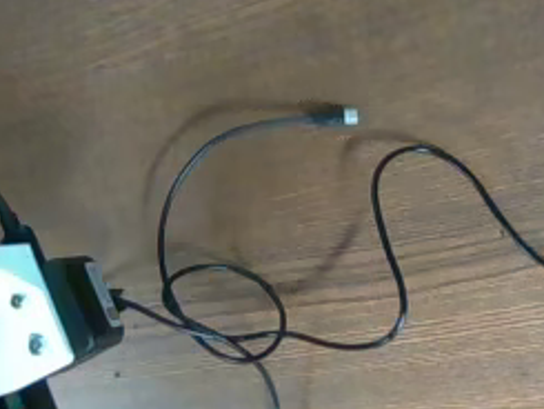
Measured from the camera, the spot at (291, 194) is 424 mm away.
The spot at (454, 130) lies at a distance from the spot at (500, 310) of about 100 mm.
The depth of the spot at (420, 345) is 406 mm.
The depth of the spot at (500, 310) is 386 mm.
Seen from the camera, the spot at (454, 130) lies at a depth of 384 mm.
The z-distance from the camera to the spot at (187, 45) is 438 mm.
The spot at (49, 30) sits 475 mm from the camera.
In this image, the depth of the spot at (285, 56) is roughly 415 mm.
